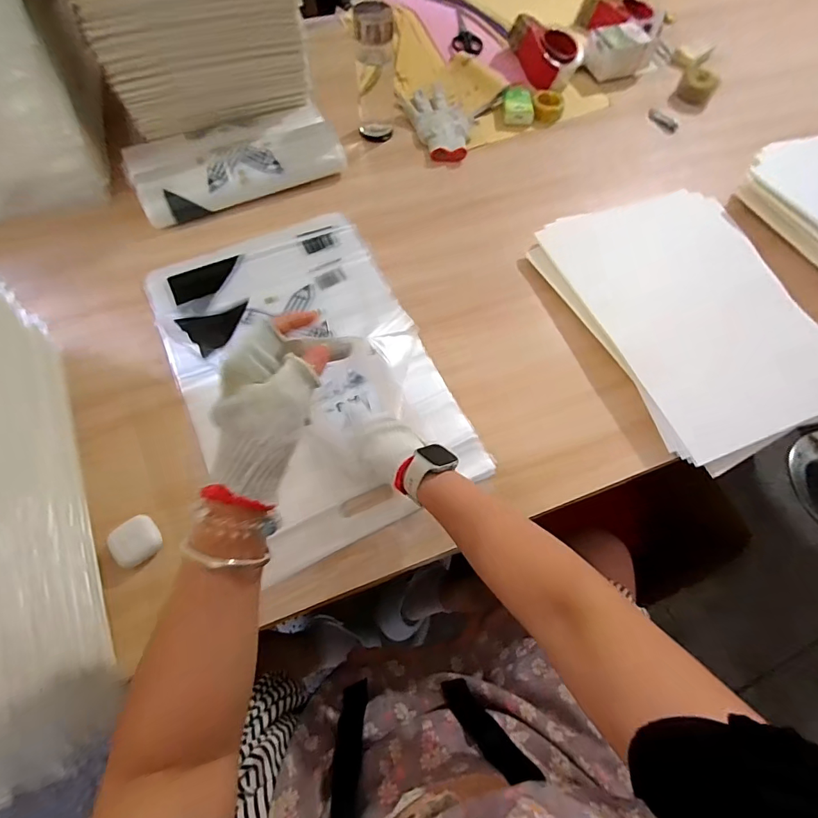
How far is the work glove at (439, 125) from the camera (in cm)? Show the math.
Edges: (421, 89), (458, 162)
True size ~ 15.7 cm
Size in the image = sqrt((458 - 421)**2 + (162 - 89)**2) = 82 px
Focal length ~ 430 px
Depth = focal length * true size / size in the image = 430 * 15.7 / 82 = 82.3 cm
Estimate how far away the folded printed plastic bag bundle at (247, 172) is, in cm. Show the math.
Edges: (134, 192), (340, 142)
True size ~ 36.7 cm
Size in the image = sqrt((340 - 134)**2 + (192 - 142)**2) = 212 px
Depth = focal length * true size / size in the image = 430 * 36.7 / 212 = 74.4 cm
